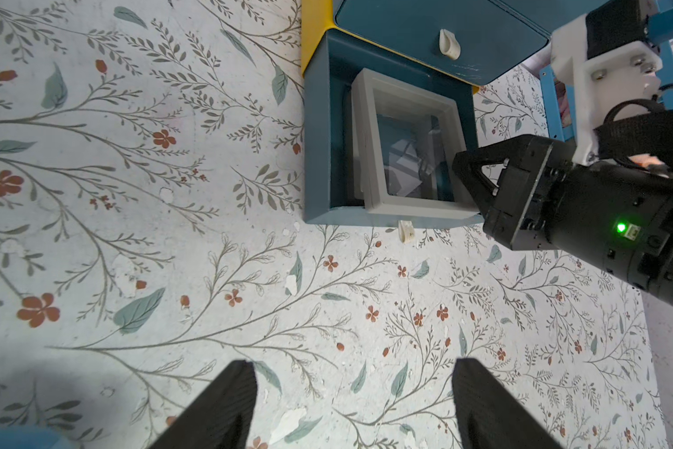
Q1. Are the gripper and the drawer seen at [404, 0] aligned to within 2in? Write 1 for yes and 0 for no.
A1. 0

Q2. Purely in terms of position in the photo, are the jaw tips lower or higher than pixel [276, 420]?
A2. higher

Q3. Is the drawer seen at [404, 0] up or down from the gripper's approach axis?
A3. up

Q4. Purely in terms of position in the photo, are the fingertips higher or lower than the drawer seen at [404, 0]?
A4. lower

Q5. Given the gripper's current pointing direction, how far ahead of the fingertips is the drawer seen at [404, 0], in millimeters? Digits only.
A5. 194

